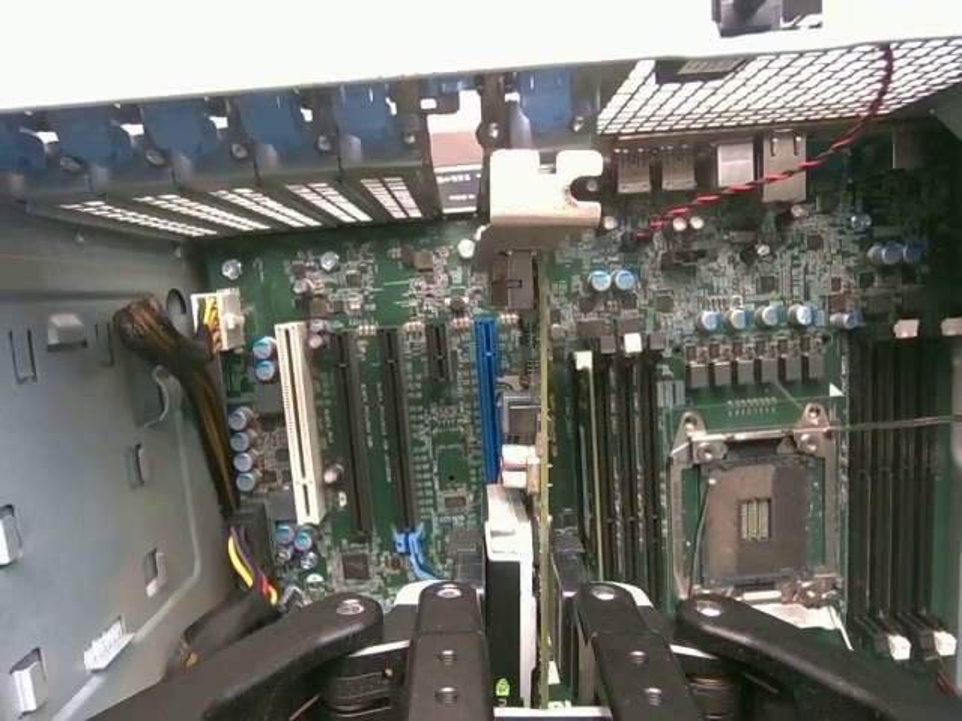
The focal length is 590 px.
If the camera faces along -z, as in OpenGL, which would have the smaller z coordinate, the empty processor socket or the gpu?

the empty processor socket

Would it be false to say the gpu is to the left of the empty processor socket from the camera's view?

no

Which direction, right or left as seen by the camera, moves the empty processor socket horizontally farther from the gpu?

right

If the arm drove the camera straight at either of the gpu or the empty processor socket at the same speed, which would leave more time to stop before impact?

the empty processor socket

